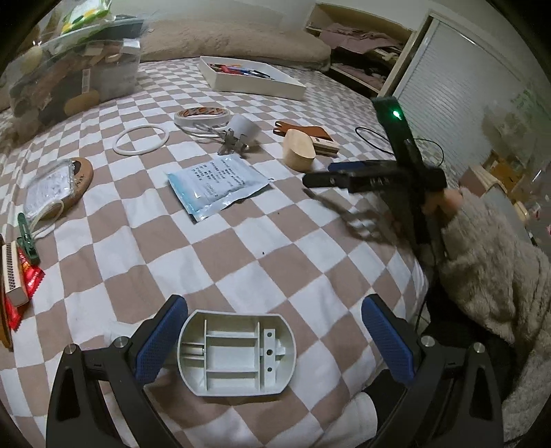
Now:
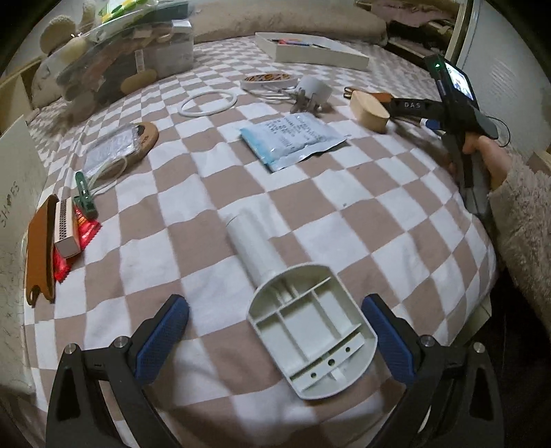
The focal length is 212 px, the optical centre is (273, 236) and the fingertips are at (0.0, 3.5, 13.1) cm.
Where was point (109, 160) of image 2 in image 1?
[48, 204]
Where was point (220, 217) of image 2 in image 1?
[150, 271]
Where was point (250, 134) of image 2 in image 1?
[177, 181]
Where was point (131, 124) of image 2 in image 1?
[69, 159]
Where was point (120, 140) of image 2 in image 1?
[58, 179]
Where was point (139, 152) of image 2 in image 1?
[75, 195]
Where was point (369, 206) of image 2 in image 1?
[287, 252]
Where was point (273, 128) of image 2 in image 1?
[199, 174]
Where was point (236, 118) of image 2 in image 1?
[166, 159]
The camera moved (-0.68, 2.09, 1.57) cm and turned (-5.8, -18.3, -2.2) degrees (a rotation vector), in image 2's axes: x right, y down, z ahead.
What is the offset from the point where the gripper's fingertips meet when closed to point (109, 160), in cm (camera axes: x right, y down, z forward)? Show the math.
Match in image 1: (48, 204)
Lens distortion: too large to triangulate
Depth by eye ≈ 15.3 cm
Right of the camera ≈ -16.2 cm
Down from the camera ≈ -7.5 cm
From the fingertips = (right, down, depth) - fingertips = (-16.2, -7.5, 15.3) - (0.0, 3.5, 13.1) = (-16.2, -11.0, 2.2) cm
If I closed now, would that point be between the fingertips? no
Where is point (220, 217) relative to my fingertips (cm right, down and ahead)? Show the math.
Match in image 1: (150, 271)
Lens distortion: too large to triangulate
Depth by eye ≈ 14.1 cm
Right of the camera = (x - centre x) * depth / focal length = (220 - 273) * 14.1 / 212 = -3.5 cm
Down from the camera = (y - centre y) * depth / focal length = (217 - 236) * 14.1 / 212 = -1.3 cm
From the fingertips = (right, down, depth) - fingertips = (-3.5, -1.3, 14.1) - (0.0, 3.5, 13.1) = (-3.5, -4.8, 1.0) cm
If I closed now, would that point be between the fingertips? no
